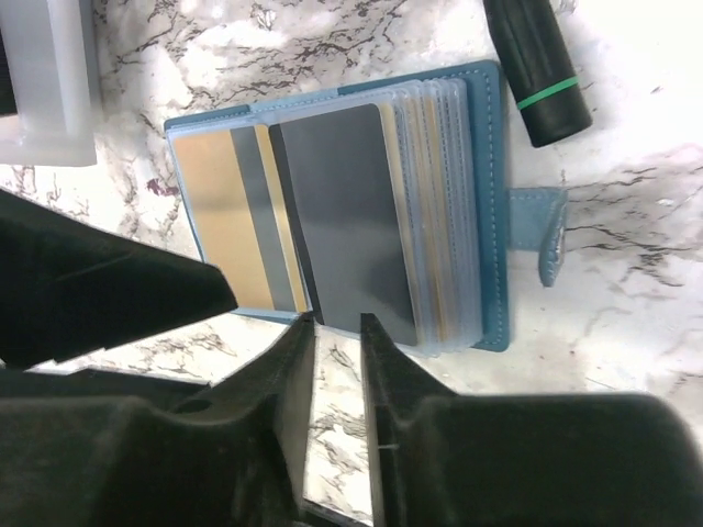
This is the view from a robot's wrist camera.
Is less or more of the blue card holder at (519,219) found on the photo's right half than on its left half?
more
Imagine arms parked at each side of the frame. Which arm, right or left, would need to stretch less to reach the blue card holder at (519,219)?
right
